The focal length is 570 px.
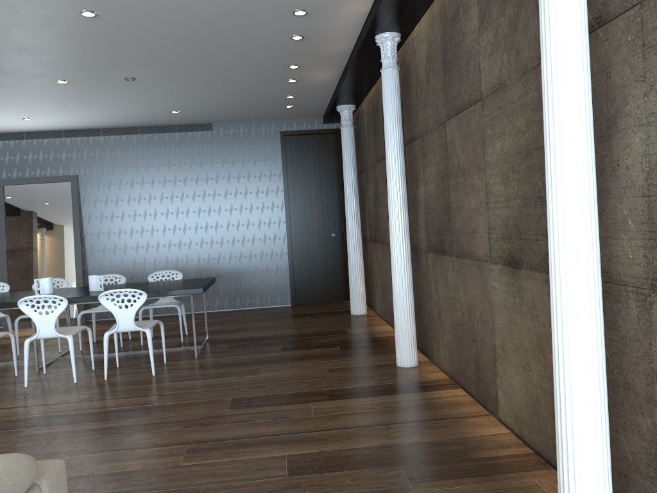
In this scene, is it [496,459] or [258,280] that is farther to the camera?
[258,280]

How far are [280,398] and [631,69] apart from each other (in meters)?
3.24

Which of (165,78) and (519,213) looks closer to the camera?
(519,213)

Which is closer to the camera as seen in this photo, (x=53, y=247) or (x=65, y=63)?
(x=65, y=63)

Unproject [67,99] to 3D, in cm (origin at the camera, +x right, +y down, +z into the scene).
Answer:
(-316, -178, 688)

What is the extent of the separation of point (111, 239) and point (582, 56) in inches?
322

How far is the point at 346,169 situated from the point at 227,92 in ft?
6.24

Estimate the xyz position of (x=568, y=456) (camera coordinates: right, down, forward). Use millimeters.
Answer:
(877, 767, 2077)

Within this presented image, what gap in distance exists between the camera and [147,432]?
3781 mm

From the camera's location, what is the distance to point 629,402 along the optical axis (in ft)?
7.19

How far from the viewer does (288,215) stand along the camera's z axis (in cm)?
916

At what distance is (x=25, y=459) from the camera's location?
5.45ft

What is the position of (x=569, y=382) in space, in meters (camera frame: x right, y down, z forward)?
(0.87, 0.49, 2.06)

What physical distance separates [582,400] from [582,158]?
2.83 feet

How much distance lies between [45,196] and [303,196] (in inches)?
157

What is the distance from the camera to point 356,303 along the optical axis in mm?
7912

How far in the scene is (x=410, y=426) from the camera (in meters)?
3.58

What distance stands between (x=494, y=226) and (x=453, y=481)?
1474 mm

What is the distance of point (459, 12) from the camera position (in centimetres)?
377

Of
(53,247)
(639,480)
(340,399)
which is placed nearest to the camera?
(639,480)

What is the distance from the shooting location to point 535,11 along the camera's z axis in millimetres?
2730

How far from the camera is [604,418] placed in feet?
6.72

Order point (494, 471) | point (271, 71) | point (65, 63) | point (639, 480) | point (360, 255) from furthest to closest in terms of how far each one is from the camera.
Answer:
point (360, 255)
point (271, 71)
point (65, 63)
point (494, 471)
point (639, 480)
